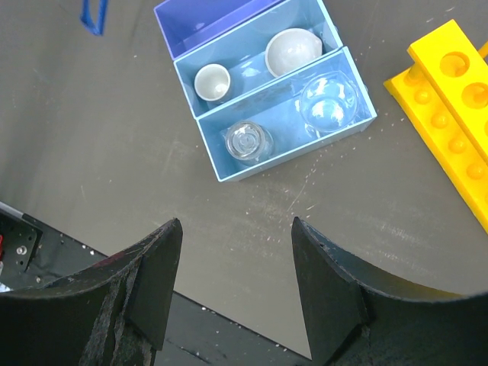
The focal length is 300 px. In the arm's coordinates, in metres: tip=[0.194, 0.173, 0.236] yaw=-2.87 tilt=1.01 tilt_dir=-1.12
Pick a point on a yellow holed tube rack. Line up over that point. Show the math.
Yellow holed tube rack: at (446, 99)
Going straight down, the gripper lands at: (286, 221)
Error right in the picture ≈ 0.147 m
Error up in the picture ≈ 0.106 m
Picture right, in the arm's axes = (cos(yaw), sin(yaw)) = (cos(-2.87), sin(-2.87)) = (-0.963, -0.268)
Picture up, in the arm's axes = (-sin(yaw), cos(yaw)) = (0.268, -0.963)
Move = error right × picture right + error up × picture up = 0.147 × (-0.963, -0.268) + 0.106 × (0.268, -0.963) = (-0.113, -0.141) m
New position = tip + move = (0.194, 0.173) + (-0.113, -0.141) = (0.081, 0.032) m
Distance to move = √((-0.113)² + (-0.141)²) = 0.181 m
Already lined up (within 0.02 m)? 0.181 ≥ 0.02, so no
